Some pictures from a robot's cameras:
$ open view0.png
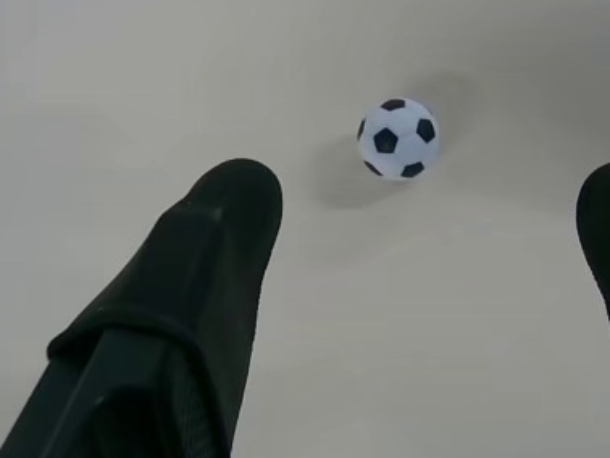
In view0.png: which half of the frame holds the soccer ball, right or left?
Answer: right
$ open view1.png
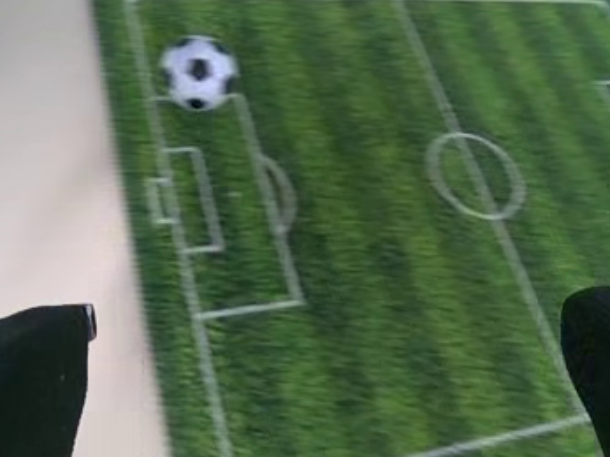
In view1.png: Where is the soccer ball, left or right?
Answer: left
